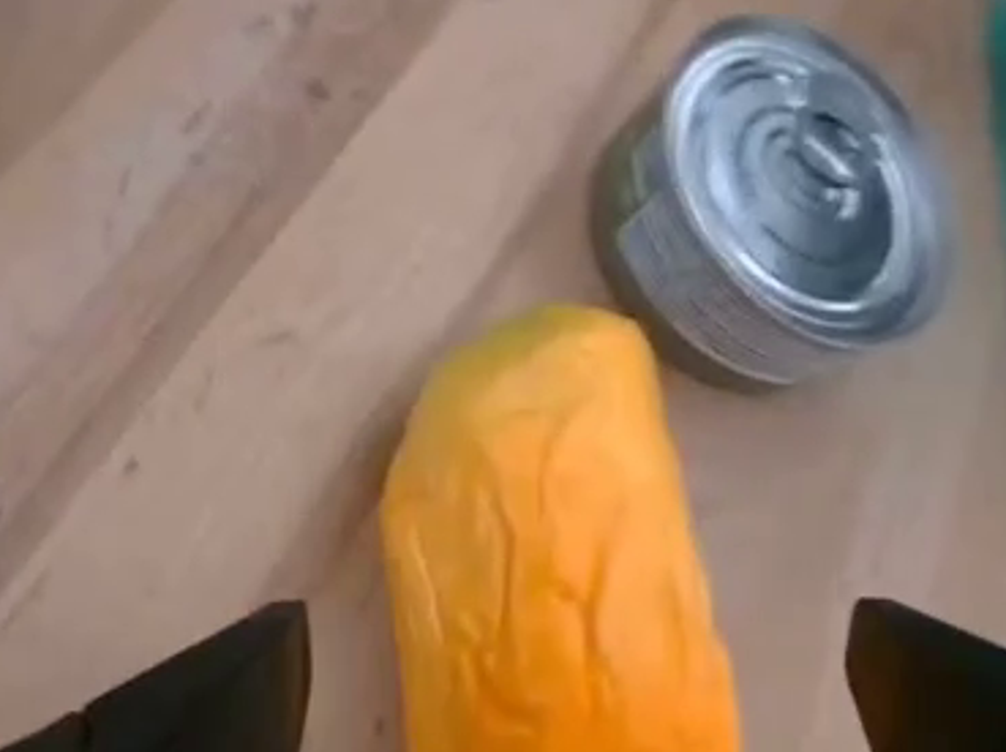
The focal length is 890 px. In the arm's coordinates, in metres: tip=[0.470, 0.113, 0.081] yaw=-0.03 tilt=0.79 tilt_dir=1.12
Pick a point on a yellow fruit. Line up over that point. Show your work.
Yellow fruit: pixel (571, 690)
Going straight down, the gripper lands at: (484, 671)
Gap right in the image ≈ 0.012 m
Gap up in the image ≈ -0.003 m
Image right, in the arm's axes = (cos(yaw), sin(yaw)) = (cos(-0.03), sin(-0.03)) = (1.000, -0.030)
Image up, in the arm's axes = (-sin(yaw), cos(yaw)) = (0.030, 1.000)
Move = gap right * image right + gap up * image up = 0.012 * (1.000, -0.030) + (-0.003) * (0.030, 1.000) = (0.012, -0.003) m
Goal = tip + move = (0.470, 0.113) + (0.012, -0.003) = (0.482, 0.110) m
Distance to move = sqrt(0.012^2 + (-0.003)^2) = 0.012 m
Lined up to begin with (within 0.02 m)? 0.012 < 0.02, so yes
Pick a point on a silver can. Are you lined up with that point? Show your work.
Silver can: pixel (770, 200)
Going straight down, the gripper lands at: (484, 671)
Gap right in the image ≈ 0.069 m
Gap up in the image ≈ 0.110 m
Image right, in the arm's axes = (cos(yaw), sin(yaw)) = (cos(-0.03), sin(-0.03)) = (1.000, -0.030)
Image up, in the arm's axes = (-sin(yaw), cos(yaw)) = (0.030, 1.000)
Move = gap right * image right + gap up * image up = 0.069 * (1.000, -0.030) + 0.110 * (0.030, 1.000) = (0.072, 0.108) m
Goal = tip + move = (0.470, 0.113) + (0.072, 0.108) = (0.542, 0.221) m
Distance to move = sqrt(0.072^2 + 0.108^2) = 0.130 m
Lined up (within 0.02 m)? 0.130 >= 0.02, so no
